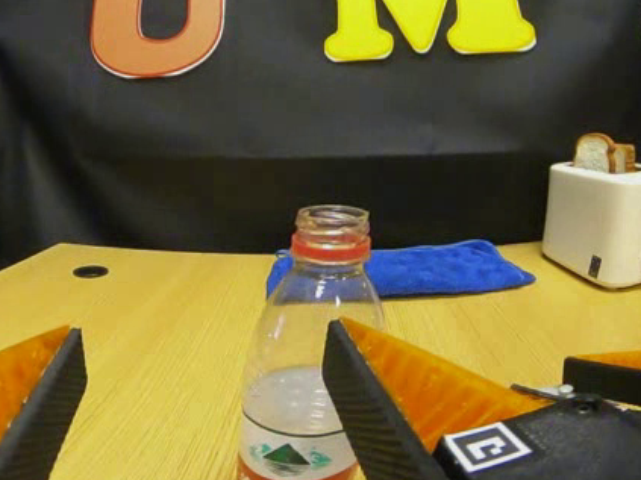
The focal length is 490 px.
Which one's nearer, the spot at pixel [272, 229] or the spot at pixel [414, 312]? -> the spot at pixel [414, 312]
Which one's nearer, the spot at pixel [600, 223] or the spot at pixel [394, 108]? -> the spot at pixel [600, 223]
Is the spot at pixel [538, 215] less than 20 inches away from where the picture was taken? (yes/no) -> no
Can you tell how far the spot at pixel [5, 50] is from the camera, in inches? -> approx. 26.9 inches
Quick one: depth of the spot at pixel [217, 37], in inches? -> approx. 26.0 inches
